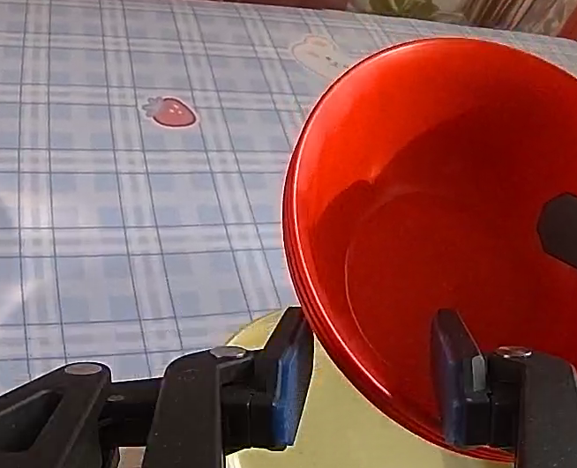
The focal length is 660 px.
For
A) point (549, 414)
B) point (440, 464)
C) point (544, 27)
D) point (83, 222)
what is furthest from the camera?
point (544, 27)

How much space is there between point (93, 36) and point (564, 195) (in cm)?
33.4

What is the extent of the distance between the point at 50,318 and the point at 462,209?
0.186 m

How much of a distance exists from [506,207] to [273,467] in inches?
5.64

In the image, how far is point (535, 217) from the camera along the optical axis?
7.48 inches

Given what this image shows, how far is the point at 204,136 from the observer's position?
378 millimetres

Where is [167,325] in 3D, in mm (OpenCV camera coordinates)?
(-56, 42, 297)

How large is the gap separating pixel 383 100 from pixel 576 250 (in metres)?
0.065

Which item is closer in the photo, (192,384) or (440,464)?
(192,384)

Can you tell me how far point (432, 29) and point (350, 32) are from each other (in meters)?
0.090

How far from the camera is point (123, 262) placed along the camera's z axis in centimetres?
31.0

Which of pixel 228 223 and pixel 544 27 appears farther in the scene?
pixel 544 27

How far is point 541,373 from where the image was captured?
3.69 inches

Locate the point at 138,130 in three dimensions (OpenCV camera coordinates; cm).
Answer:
(-8.5, -5.7, 36.4)

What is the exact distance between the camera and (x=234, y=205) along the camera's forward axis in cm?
35.3

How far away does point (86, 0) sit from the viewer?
0.429 m

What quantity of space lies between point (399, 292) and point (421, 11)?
0.587 m

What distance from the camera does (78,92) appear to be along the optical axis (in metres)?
0.368

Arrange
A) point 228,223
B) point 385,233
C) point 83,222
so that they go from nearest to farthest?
1. point 385,233
2. point 83,222
3. point 228,223

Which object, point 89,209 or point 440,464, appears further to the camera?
point 89,209

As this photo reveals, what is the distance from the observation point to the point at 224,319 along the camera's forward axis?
0.308 metres

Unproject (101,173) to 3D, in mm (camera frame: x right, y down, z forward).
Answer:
(-99, -30, 338)

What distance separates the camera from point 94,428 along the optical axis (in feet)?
0.286
